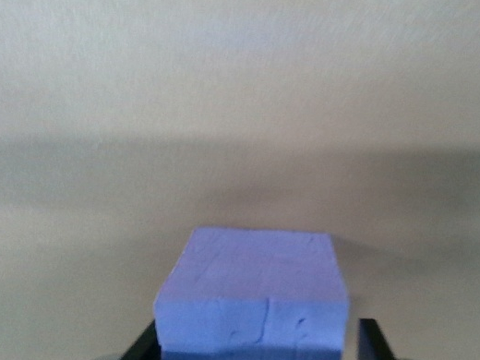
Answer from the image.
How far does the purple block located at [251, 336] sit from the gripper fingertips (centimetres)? About 5.5cm.
